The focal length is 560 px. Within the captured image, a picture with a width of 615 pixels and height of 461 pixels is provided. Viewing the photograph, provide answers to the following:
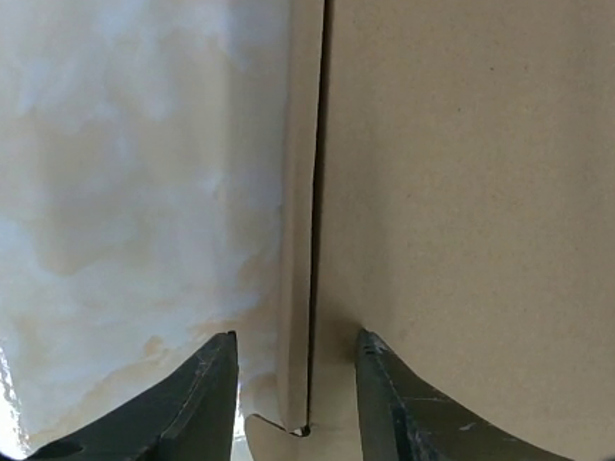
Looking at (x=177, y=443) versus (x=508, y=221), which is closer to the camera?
(x=177, y=443)

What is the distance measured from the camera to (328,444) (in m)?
0.158

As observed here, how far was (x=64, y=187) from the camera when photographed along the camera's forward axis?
15.6 centimetres

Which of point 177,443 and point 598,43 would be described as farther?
point 598,43

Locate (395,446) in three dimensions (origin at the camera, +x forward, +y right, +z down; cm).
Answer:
(8.4, 1.4, 3.3)

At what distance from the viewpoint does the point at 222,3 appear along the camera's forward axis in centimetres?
15.7

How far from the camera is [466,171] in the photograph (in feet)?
0.494

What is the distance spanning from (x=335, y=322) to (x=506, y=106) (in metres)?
0.073

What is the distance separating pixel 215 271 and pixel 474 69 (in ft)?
0.300

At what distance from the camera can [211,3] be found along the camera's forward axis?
157mm

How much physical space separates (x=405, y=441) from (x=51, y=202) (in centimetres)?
12.1

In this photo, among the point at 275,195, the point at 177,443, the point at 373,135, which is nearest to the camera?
the point at 177,443

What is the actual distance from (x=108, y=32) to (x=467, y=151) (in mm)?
101

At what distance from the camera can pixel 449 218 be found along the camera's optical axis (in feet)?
0.496

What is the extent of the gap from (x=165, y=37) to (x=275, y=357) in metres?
0.100

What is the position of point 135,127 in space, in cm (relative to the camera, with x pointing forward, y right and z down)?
(15.7, -4.8, -2.9)

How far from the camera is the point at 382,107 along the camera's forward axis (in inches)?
5.75

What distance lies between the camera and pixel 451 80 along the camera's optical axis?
14.8 cm

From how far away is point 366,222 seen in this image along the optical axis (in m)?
0.148

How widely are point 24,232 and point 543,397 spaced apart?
159 millimetres

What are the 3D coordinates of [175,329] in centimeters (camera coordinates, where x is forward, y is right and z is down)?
(16.8, -4.0, 3.0)

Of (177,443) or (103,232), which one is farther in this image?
(103,232)

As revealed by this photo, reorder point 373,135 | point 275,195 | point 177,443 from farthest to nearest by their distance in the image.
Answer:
point 275,195
point 373,135
point 177,443
